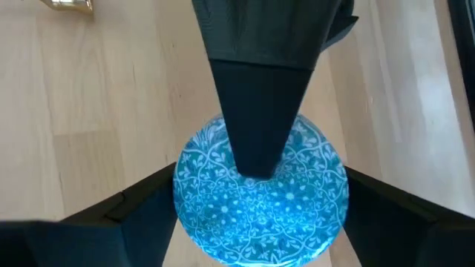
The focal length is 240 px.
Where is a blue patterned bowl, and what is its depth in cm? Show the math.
Pixel: (260, 222)
Endpoints: (174, 190), (347, 190)
Size in the image = 347 − 174 = 173 px
True size ≈ 5.8 cm
Distance from the camera = focal length × true size / size in the image = 240 × 5.8 / 173 = 8.0 cm
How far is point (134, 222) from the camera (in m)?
0.063
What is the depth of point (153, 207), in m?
0.074
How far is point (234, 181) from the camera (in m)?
0.079
